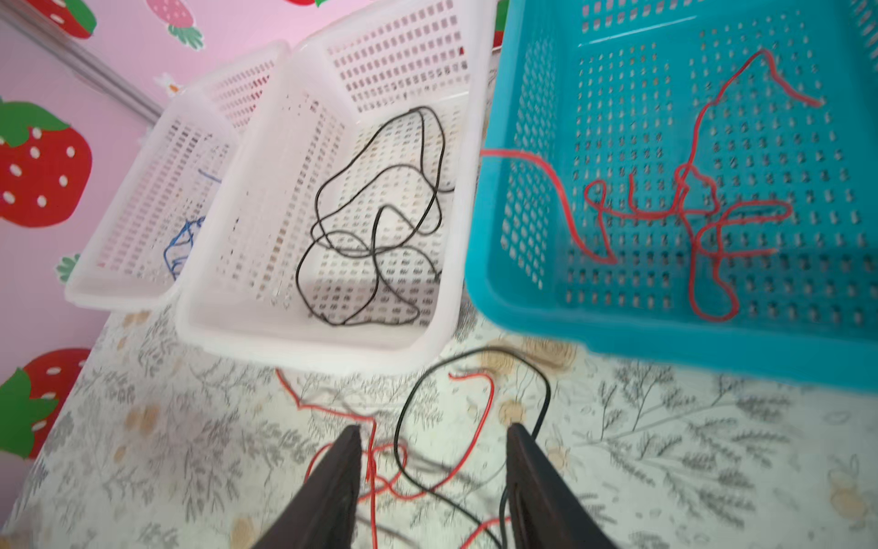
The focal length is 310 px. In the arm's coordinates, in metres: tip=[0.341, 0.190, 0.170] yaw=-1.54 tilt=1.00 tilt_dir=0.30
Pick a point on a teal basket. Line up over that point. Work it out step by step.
Teal basket: at (611, 75)
Going straight down, the gripper lands at: (518, 445)
Gap right in the image ≈ 0.129 m
Gap up in the image ≈ 0.301 m
Image right, in the arm's axes = (cos(yaw), sin(yaw)) = (cos(-1.54), sin(-1.54)) = (0.031, -1.000)
Image up, in the arm's axes = (-sin(yaw), cos(yaw)) = (1.000, 0.031)
Move = gap right × image right + gap up × image up = 0.129 × (0.031, -1.000) + 0.301 × (1.000, 0.031) = (0.305, -0.120) m
New position = tip + move = (0.341, 0.190) + (0.305, -0.120) = (0.646, 0.070) m
Distance to move = √(0.305² + (-0.120)²) = 0.328 m
Lined up already (within 0.02 m)? 0.328 ≥ 0.02, so no
